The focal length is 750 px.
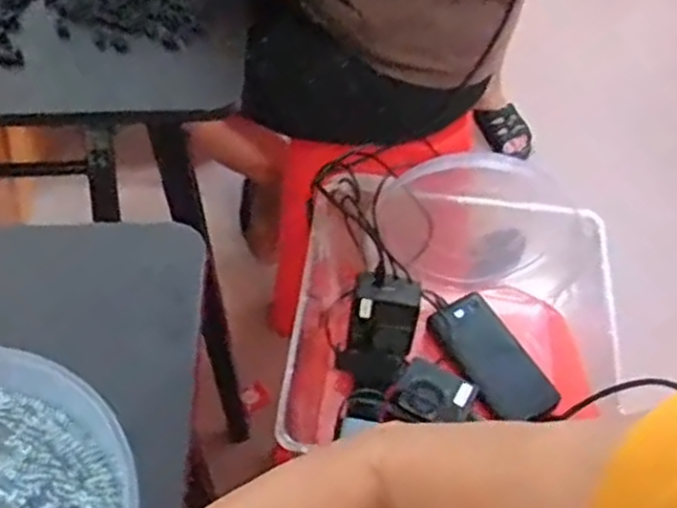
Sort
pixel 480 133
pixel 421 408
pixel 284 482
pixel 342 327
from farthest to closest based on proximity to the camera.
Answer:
pixel 480 133 → pixel 342 327 → pixel 421 408 → pixel 284 482

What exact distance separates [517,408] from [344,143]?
430mm

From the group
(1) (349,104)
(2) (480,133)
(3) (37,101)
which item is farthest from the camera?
(2) (480,133)

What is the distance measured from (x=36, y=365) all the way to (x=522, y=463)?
0.312m

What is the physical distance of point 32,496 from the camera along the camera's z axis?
45.1cm

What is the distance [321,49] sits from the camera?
94.0 centimetres

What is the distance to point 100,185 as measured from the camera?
84.3 cm

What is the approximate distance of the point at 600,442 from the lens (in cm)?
29.1

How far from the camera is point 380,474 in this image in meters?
0.371

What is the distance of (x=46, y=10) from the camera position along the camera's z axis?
74.7 cm

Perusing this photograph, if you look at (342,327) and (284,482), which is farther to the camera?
(342,327)

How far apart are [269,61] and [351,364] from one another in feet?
1.345

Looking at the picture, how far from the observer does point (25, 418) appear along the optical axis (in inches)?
18.87

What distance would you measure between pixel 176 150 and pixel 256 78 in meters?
0.297

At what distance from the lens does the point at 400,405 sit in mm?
769

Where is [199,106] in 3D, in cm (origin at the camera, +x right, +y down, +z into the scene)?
(-12.5, -13.3, 68.2)

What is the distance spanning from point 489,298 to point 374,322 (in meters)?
0.171

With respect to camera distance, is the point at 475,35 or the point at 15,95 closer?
the point at 15,95

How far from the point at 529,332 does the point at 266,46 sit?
0.479m

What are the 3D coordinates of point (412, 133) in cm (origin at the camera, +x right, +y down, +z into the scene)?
(9.9, -16.2, 100.8)

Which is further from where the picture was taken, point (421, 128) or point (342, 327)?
point (421, 128)

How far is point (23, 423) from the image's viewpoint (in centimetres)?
47.8

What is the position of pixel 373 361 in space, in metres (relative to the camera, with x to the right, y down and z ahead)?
(0.038, 0.115, 0.802)
